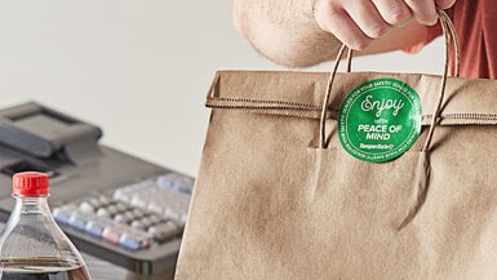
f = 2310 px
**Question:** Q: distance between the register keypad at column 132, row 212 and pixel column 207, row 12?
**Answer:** ~1085 mm

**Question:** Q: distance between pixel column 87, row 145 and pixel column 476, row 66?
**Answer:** ~846 mm

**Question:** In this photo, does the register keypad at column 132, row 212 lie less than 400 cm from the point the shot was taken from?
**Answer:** yes

